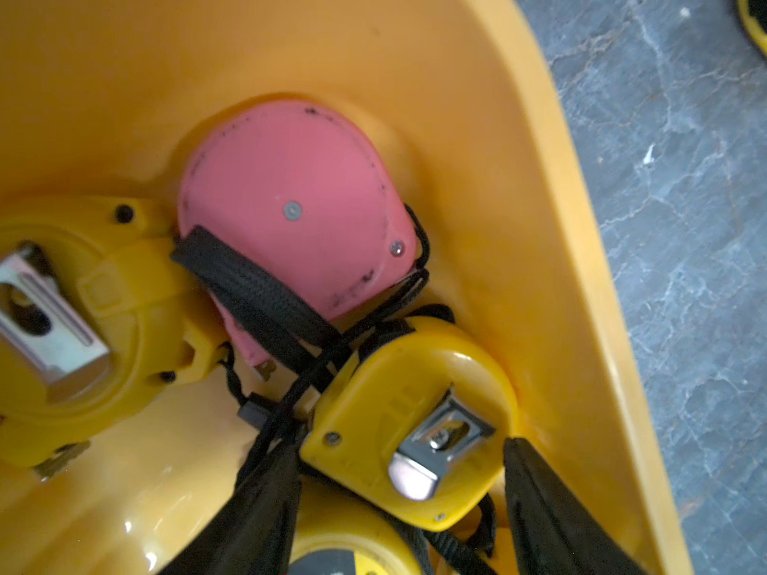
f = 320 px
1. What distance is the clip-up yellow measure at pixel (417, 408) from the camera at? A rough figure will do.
Somewhere near 4 inches.
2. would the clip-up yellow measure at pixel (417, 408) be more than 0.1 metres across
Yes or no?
No
